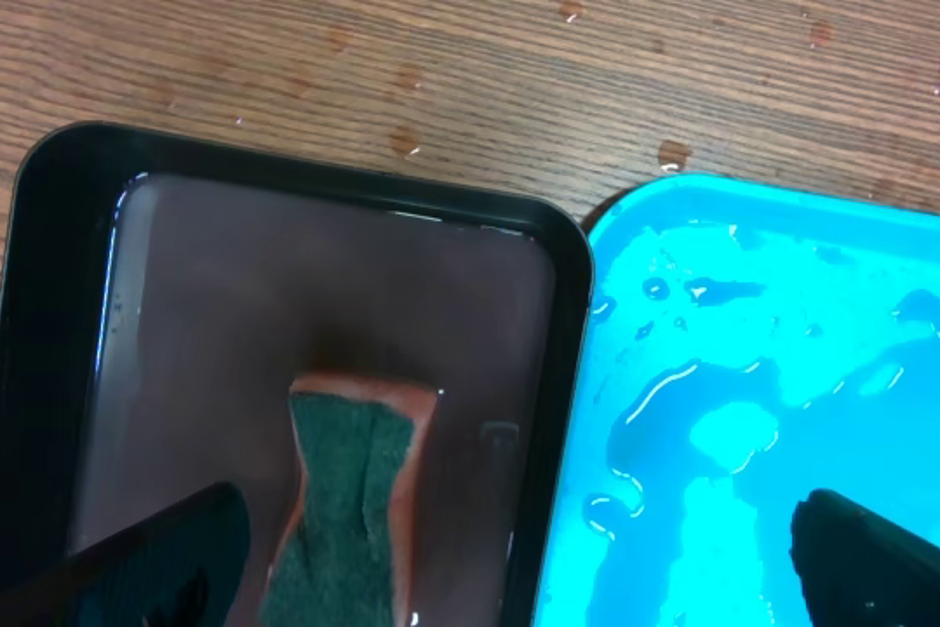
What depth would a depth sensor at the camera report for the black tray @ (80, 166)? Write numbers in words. one hundred ninety-two millimetres
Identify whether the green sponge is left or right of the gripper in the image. left
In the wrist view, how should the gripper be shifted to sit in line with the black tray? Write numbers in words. one hundred fifty-one millimetres to the left, thirty-three millimetres up
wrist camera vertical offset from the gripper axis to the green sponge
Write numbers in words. one hundred one millimetres down
